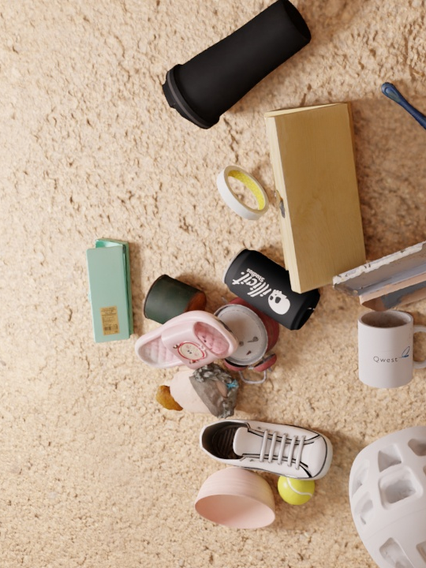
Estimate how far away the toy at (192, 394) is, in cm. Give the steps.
Edges: (158, 387), (236, 400)
True size parallel to the image plane ≈ 14.4 cm
Size in pixels = √((236 − 158)² + (400 − 387)²) = 79 px
Focal length ≈ 720 px
Depth = focal length × true size / size in pixels = 720 × 14.4 / 79 = 131.2 cm
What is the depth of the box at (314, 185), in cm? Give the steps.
Edges: (307, 107), (328, 285)
True size parallel to the image plane ≈ 26.3 cm
Size in pixels = √((328 − 307)² + (285 − 107)²) = 179 px
Depth = focal length × true size / size in pixels = 720 × 26.3 / 179 = 105.8 cm
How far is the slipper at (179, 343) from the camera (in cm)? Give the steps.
Edges: (140, 359), (226, 327)
True size parallel to the image plane ≈ 15.3 cm
Size in pixels = √((226 − 140)² + (359 − 327)²) = 92 px
Depth = focal length × true size / size in pixels = 720 × 15.3 / 92 = 119.7 cm
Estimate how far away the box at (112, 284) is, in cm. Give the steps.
Edges: (107, 238), (113, 341)
True size parallel to the image plane ≈ 18.7 cm
Size in pixels = √((113 − 107)² + (341 − 238)²) = 103 px
Depth = focal length × true size / size in pixels = 720 × 18.7 / 103 = 130.7 cm
